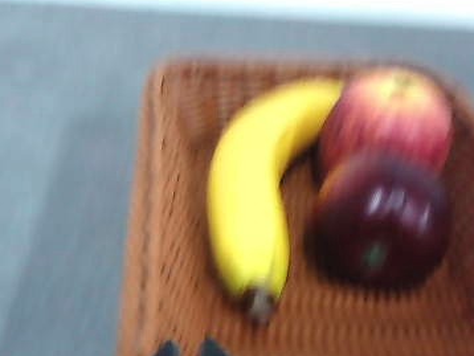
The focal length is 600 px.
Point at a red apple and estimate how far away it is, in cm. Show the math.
Location: (389, 115)
Endpoints: (325, 120), (451, 119)
Span in pixels = √((451 - 325)² + (120 - 119)²) = 126 px
Actual span ≈ 6.8 cm
Distance from the camera = focal length × actual span / span in pixels = 600 × 6.8 / 126 = 32.4 cm
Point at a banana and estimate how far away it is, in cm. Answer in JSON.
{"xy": [250, 193], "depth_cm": 30.2}
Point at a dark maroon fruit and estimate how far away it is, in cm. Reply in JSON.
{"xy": [379, 221], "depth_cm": 27.7}
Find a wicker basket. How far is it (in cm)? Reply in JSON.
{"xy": [155, 213], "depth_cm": 25.6}
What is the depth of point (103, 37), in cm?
62.2
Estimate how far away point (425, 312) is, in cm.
29.8
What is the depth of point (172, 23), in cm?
67.0
